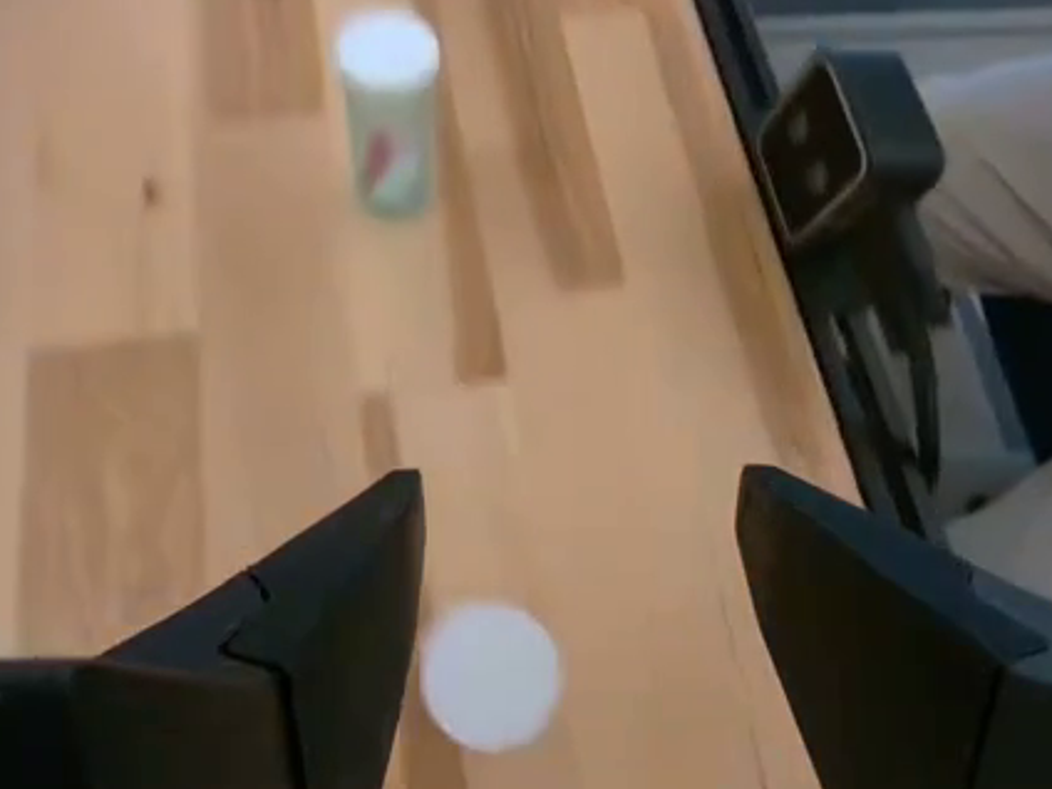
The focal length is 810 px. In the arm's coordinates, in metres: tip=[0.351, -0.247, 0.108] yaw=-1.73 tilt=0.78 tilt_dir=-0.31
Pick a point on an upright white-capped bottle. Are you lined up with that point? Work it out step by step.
Upright white-capped bottle: pixel (490, 673)
Going straight down, the gripper lands at: (485, 611)
Gap right in the picture ≈ -0.006 m
Gap up in the picture ≈ -0.019 m
Picture right, in the arm's axes = (cos(yaw), sin(yaw)) = (cos(-1.73), sin(-1.73)) = (-0.159, -0.987)
Picture up, in the arm's axes = (-sin(yaw), cos(yaw)) = (0.987, -0.159)
Move = gap right · picture right + gap up · picture up = -0.006 · (-0.159, -0.987) + (-0.019) · (0.987, -0.159) = (-0.018, 0.009) m
Target = tip + move = (0.351, -0.247) + (-0.018, 0.009) = (0.333, -0.238) m
Distance to move = √((-0.018)² + 0.009²) = 0.02012 m
Lined up (within 0.02 m)? 0.02012 ≥ 0.02, so no
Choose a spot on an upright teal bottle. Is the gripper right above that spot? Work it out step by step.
Upright teal bottle: pixel (388, 112)
Going straight down, the gripper lands at: (485, 611)
Gap right in the picture ≈ -0.033 m
Gap up in the picture ≈ 0.116 m
Picture right, in the arm's axes = (cos(yaw), sin(yaw)) = (cos(-1.73), sin(-1.73)) = (-0.159, -0.987)
Picture up, in the arm's axes = (-sin(yaw), cos(yaw)) = (0.987, -0.159)
Move = gap right · picture right + gap up · picture up = -0.033 · (-0.159, -0.987) + 0.116 · (0.987, -0.159) = (0.120, 0.014) m
Target = tip + move = (0.351, -0.247) + (0.120, 0.014) = (0.471, -0.233) m
Distance to move = √(0.120² + 0.014²) = 0.121 m
Lined up (within 0.02 m)? 0.121 ≥ 0.02, so no
